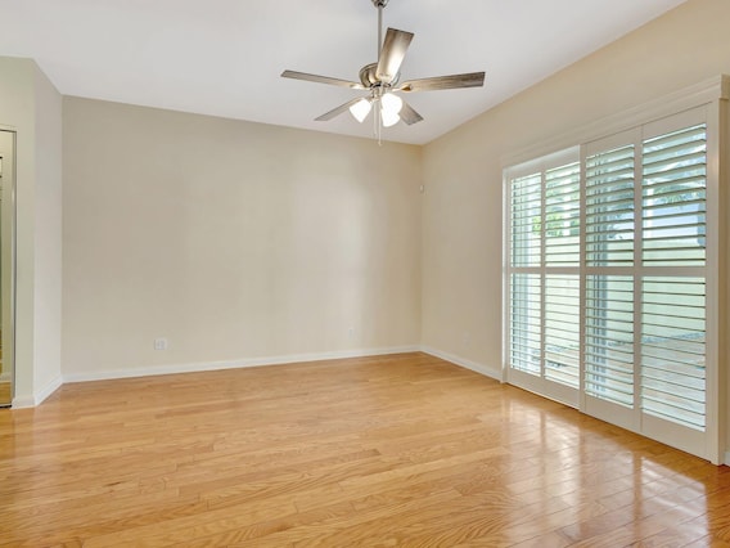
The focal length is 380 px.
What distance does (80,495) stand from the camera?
1.86 metres

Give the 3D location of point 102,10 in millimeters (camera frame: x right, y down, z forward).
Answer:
(-1735, -1733, 2433)

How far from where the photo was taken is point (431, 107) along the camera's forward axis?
3.99 metres

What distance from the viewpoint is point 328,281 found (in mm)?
4800

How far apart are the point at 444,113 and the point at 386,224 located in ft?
5.08

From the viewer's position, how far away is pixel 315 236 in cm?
472

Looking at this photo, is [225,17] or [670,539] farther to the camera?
[225,17]

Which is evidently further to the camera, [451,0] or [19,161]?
[19,161]

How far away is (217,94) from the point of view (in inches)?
144

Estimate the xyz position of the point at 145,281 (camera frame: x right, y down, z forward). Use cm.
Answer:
(-234, 7, 395)

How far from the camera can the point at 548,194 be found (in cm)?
347

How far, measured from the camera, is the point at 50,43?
9.05 ft

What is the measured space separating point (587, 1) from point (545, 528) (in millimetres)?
2986

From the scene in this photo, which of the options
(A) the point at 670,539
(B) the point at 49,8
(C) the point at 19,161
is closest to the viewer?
(A) the point at 670,539

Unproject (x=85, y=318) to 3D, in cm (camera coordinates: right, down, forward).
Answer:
(-283, 45, 373)

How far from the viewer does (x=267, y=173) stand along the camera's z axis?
4.47m

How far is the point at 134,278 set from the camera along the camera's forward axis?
390 centimetres

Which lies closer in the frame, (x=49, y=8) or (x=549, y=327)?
(x=49, y=8)

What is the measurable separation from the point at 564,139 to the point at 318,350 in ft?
11.2

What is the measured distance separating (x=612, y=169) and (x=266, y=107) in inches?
126

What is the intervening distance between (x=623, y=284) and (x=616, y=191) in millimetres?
684

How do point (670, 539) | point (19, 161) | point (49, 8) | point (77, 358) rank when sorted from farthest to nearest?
point (77, 358) > point (19, 161) > point (49, 8) > point (670, 539)

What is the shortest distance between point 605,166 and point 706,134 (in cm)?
62
